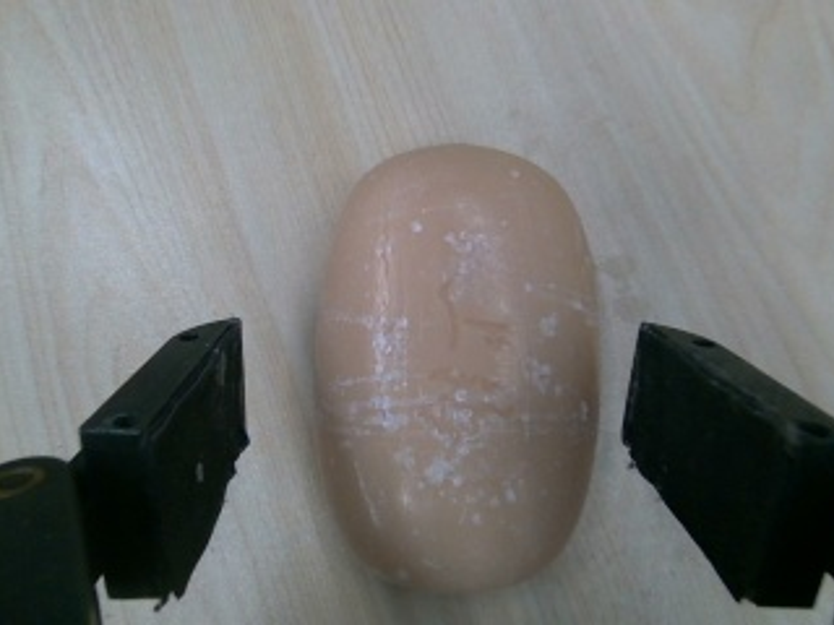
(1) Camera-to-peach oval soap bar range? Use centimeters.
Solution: 10.7 centimetres
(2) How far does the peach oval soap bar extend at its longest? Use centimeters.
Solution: 9.0 centimetres
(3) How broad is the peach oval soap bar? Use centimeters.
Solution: 5.6 centimetres
